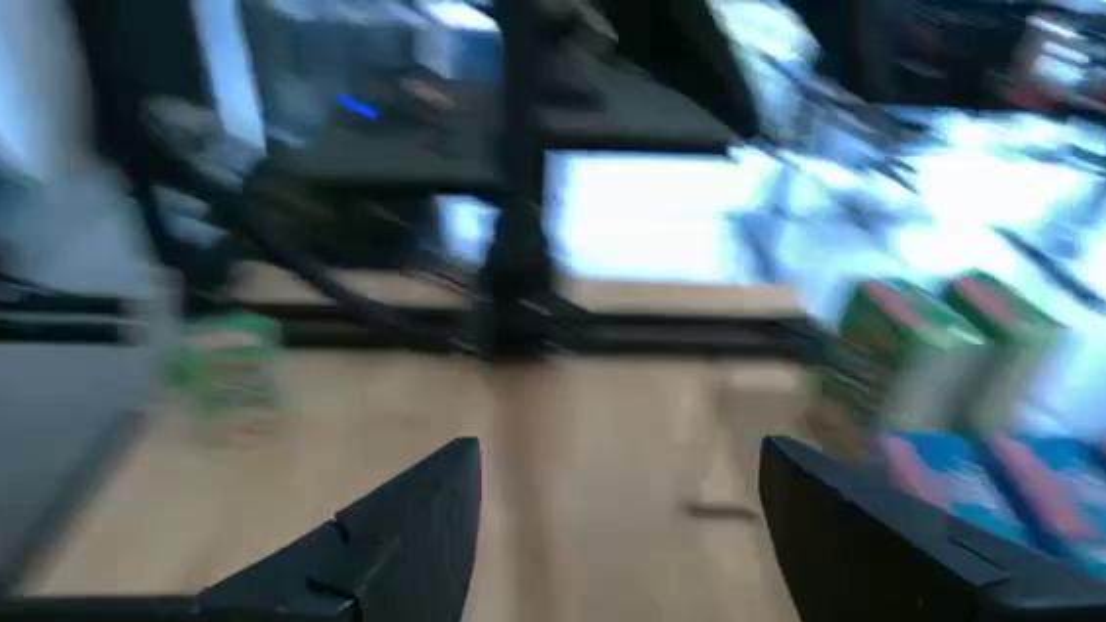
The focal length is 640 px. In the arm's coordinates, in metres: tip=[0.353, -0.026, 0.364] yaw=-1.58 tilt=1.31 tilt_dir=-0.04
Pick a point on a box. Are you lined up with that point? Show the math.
Box: pixel (1089, 527)
Spot straight below the gripper: below the picture
Gap right in the picture ≈ 0.201 m
Gap up in the picture ≈ 0.081 m
Picture right, in the arm's axes = (cos(yaw), sin(yaw)) = (cos(-1.58), sin(-1.58)) = (-0.009, -1.000)
Picture up, in the arm's axes = (-sin(yaw), cos(yaw)) = (1.000, -0.009)
Move = gap right * picture right + gap up * picture up = 0.201 * (-0.009, -1.000) + 0.081 * (1.000, -0.009) = (0.079, -0.202) m
New position = tip + move = (0.353, -0.026) + (0.079, -0.202) = (0.432, -0.228) m
Length of the move = sqrt(0.079^2 + (-0.202)^2) = 0.217 m
Lined up (within 0.02 m)? 0.217 >= 0.02, so no
